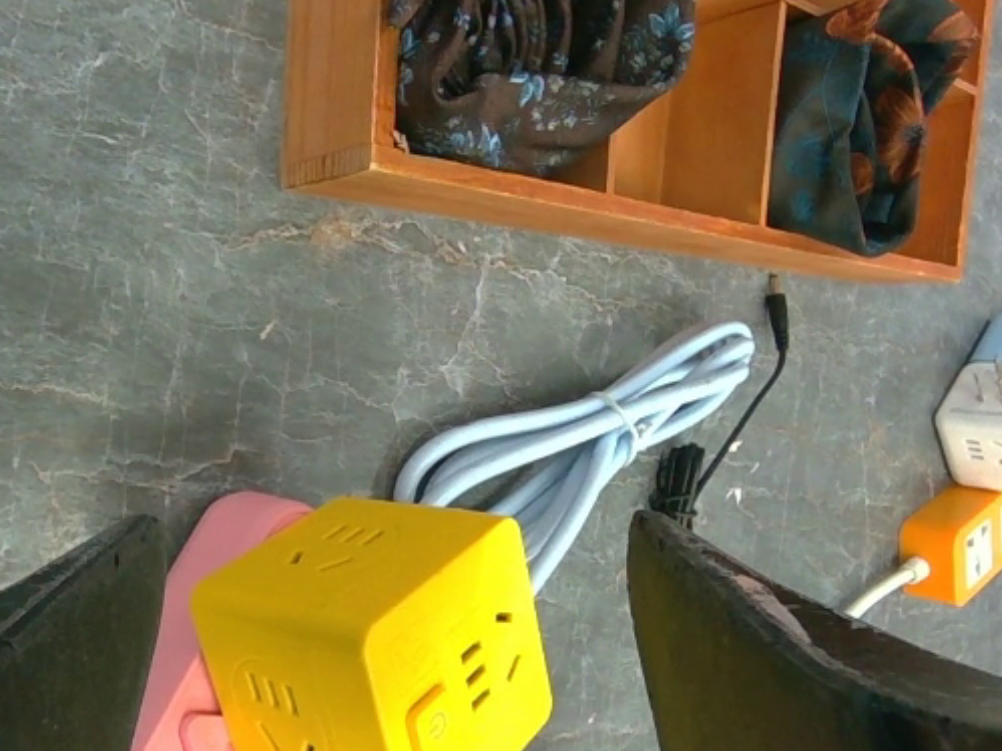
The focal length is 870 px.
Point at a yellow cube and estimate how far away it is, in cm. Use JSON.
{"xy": [368, 619], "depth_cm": 17.5}
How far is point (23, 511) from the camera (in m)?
0.223
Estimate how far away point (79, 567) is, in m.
0.116
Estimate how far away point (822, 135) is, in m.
0.311
